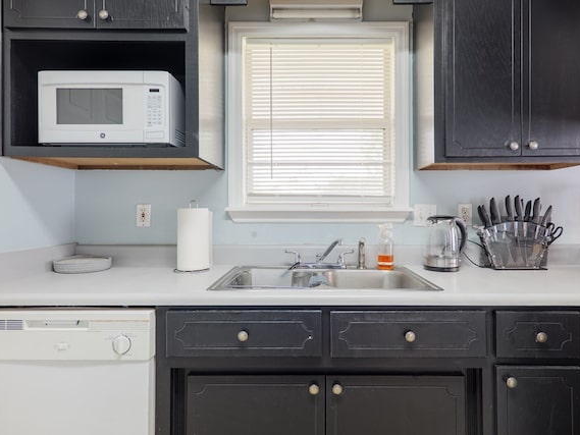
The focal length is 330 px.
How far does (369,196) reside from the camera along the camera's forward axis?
1.87 metres

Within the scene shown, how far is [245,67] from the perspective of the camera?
1862 mm

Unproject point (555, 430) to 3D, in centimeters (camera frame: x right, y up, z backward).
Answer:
(90, -72, -114)

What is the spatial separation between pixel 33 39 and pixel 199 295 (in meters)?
1.25

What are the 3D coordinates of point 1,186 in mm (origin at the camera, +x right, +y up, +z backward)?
(-1175, 125, -1362)

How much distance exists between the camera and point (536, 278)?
4.73 feet

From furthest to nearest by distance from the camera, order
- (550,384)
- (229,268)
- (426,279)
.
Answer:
(229,268)
(426,279)
(550,384)

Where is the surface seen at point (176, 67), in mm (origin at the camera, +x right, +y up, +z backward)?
(-580, 768, -1714)

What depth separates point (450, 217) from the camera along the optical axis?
5.16ft

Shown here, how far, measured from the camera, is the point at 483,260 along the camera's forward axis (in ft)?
5.76

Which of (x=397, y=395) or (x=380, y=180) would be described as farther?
(x=380, y=180)

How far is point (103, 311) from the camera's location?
3.76 feet

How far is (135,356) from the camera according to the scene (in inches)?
44.0

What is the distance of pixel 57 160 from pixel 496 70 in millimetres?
2059

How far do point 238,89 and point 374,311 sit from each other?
1.36 m

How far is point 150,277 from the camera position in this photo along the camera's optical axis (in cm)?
149

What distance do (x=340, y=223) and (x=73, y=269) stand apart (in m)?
1.33

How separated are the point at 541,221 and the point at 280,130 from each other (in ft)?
4.71

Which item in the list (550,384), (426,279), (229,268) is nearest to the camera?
(550,384)

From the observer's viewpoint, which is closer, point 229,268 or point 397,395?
point 397,395

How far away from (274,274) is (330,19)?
1398 millimetres

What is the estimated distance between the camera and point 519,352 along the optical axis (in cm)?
115

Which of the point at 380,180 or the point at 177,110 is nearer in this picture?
the point at 177,110
